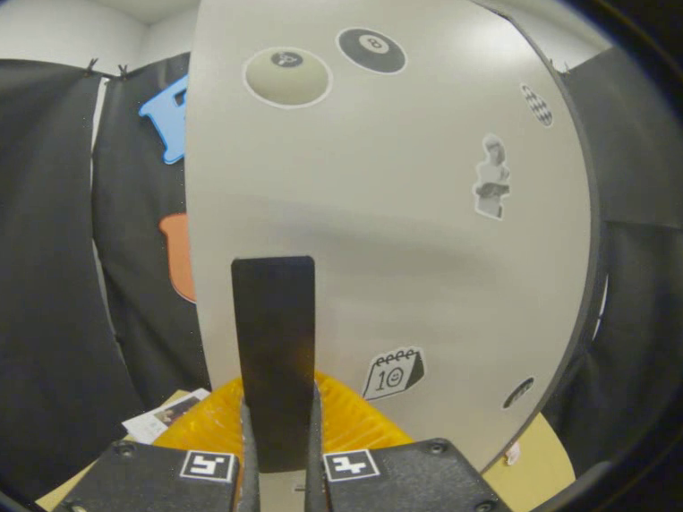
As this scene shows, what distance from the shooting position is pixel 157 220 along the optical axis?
2.572 feet

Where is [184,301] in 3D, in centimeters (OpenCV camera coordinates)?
(-48.7, 16.6, 80.2)

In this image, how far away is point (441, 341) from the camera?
0.187 metres

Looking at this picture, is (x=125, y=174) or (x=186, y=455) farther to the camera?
(x=125, y=174)

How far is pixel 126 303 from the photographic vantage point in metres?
0.804

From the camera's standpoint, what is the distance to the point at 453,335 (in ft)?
0.621

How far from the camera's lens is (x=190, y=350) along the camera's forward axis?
2.658 ft

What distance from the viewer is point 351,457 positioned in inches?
2.70

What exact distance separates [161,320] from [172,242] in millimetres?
312

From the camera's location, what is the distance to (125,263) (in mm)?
783

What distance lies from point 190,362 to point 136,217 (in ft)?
1.965

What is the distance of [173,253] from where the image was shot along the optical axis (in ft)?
2.585

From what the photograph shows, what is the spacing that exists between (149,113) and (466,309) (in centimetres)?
112.9

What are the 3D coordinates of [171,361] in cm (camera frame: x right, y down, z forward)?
(-57.7, 43.3, 81.9)

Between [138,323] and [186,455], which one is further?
[138,323]

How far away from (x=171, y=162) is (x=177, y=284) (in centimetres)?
46.3
